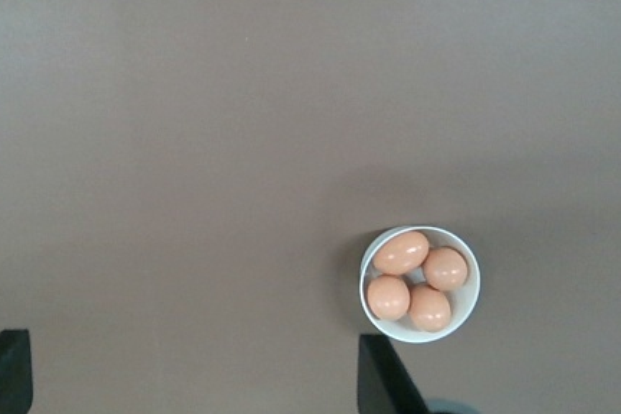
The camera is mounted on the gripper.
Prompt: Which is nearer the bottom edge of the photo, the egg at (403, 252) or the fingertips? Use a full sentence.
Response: The fingertips are nearer the bottom of the photo than the egg at (403, 252).

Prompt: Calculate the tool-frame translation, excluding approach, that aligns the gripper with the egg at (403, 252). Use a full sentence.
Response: The in-plane displacement from the gripper axis to the egg at (403, 252) amounts to 17.5 centimeters to the right and 8.8 centimeters down.

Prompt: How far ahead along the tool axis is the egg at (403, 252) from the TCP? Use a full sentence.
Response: The approach-axis offset between the TCP and the egg at (403, 252) is 36.2 centimeters.

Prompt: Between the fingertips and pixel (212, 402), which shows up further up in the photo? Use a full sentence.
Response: The fingertips are further up in the photo.

